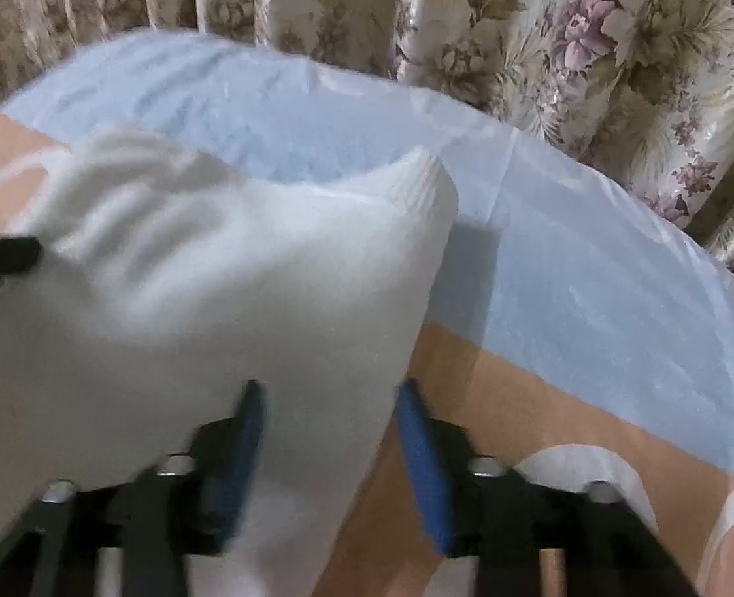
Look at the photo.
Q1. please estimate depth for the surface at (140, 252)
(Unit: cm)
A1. Its depth is about 15.6 cm.

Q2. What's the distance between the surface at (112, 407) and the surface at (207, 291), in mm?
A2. Somewhere around 60 mm.

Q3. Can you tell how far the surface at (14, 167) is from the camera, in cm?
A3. Its depth is about 23.7 cm.

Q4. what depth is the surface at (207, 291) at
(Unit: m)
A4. I'd say 0.152 m.

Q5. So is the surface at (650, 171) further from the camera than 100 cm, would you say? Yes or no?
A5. No

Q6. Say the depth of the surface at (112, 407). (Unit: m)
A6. About 0.124 m from the camera.

